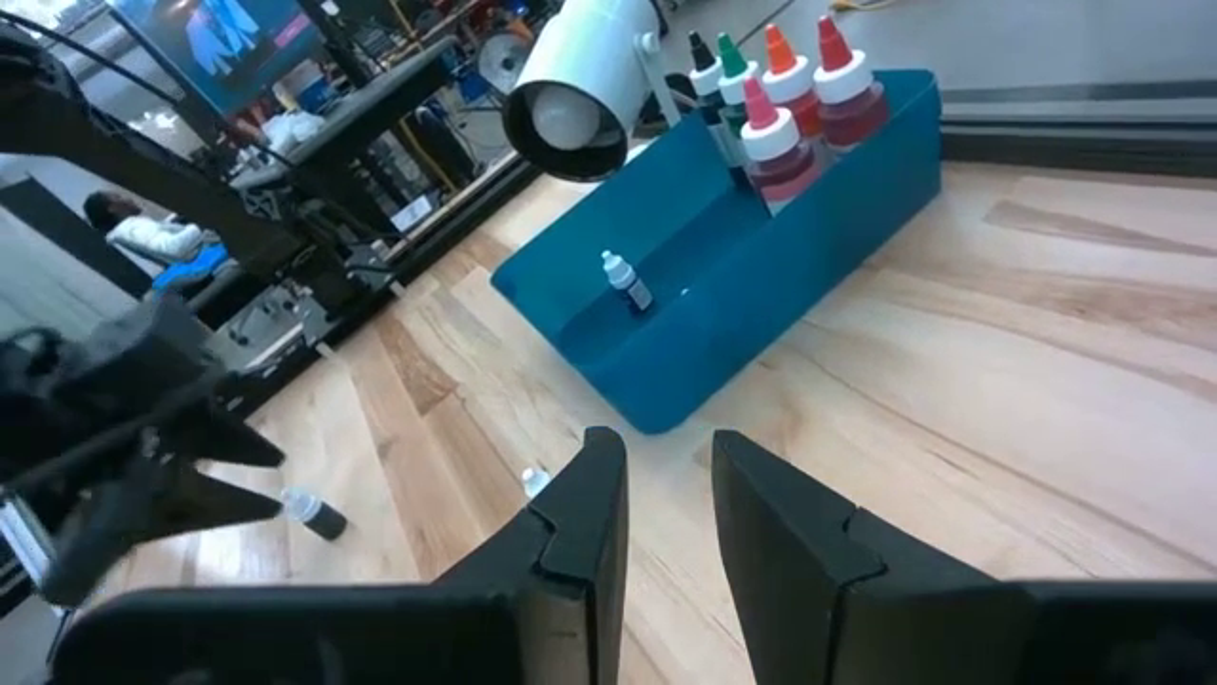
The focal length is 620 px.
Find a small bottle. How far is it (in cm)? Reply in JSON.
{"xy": [856, 113], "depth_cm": 32.2}
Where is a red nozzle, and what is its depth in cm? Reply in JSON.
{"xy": [833, 50], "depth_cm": 31.4}
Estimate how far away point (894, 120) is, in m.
0.317
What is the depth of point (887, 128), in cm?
31.6
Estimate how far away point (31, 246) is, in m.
3.841
